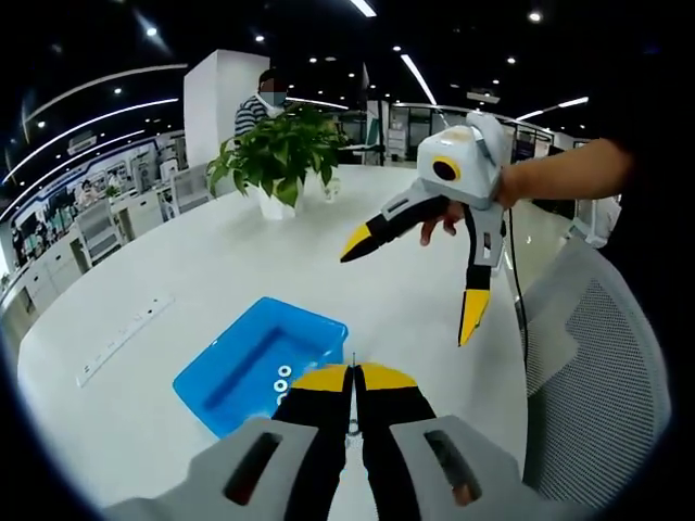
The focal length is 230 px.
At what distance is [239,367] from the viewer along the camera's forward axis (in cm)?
23.0

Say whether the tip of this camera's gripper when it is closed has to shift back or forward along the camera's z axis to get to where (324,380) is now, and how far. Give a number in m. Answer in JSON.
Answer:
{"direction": "back", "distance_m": 0.026}

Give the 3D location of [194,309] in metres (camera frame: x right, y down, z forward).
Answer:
(-0.269, 0.082, 0.319)

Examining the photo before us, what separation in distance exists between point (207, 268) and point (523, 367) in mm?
594

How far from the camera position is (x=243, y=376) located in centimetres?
22.4

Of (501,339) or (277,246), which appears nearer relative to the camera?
(501,339)

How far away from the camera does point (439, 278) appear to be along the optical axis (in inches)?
15.59

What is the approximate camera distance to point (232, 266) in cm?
43.7

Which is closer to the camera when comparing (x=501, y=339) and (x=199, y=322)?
(x=501, y=339)

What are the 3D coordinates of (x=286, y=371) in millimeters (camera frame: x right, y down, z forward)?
(-77, 128, 236)

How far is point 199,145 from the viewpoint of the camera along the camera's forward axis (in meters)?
2.487

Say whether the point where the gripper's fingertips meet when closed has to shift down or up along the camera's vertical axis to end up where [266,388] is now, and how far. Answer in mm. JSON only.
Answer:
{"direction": "down", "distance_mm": 82}

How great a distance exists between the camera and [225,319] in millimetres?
306

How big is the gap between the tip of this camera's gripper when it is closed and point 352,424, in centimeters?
12.2

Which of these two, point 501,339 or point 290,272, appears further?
point 290,272

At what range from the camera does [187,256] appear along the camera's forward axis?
1.569 feet

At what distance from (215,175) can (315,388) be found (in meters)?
0.589

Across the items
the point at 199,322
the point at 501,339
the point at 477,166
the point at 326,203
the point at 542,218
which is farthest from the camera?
the point at 542,218

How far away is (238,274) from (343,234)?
0.265 meters

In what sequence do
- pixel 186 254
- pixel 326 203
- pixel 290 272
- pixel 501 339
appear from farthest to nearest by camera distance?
pixel 326 203
pixel 186 254
pixel 290 272
pixel 501 339

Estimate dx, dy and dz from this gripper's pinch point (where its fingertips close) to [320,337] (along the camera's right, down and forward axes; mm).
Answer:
(-40, 29, 140)

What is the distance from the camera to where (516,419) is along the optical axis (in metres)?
0.158

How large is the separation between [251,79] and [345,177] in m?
2.895

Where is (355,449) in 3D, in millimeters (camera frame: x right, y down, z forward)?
(3, 175, 160)

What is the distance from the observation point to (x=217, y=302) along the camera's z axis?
33.8cm

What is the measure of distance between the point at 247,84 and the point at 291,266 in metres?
3.522

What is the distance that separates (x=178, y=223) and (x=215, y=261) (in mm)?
487
